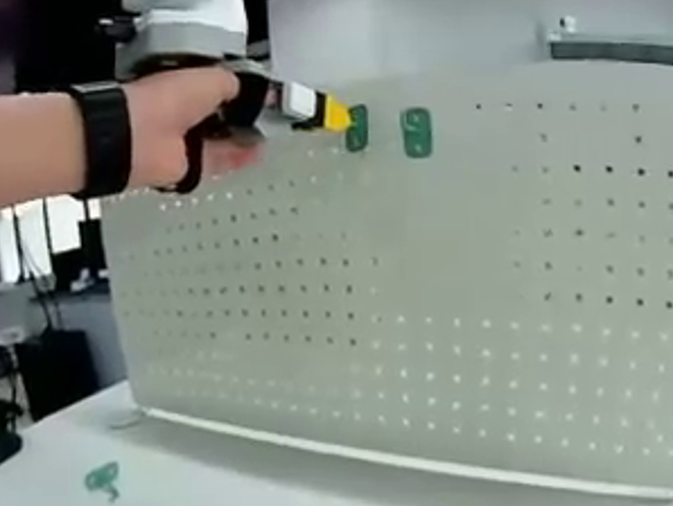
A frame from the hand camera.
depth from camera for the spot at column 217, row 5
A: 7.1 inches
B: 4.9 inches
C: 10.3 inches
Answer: C
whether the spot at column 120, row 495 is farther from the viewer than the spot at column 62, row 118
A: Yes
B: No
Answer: A
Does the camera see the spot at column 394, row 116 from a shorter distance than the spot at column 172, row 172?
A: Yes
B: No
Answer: B
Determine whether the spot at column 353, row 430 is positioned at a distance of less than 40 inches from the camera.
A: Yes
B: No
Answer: A
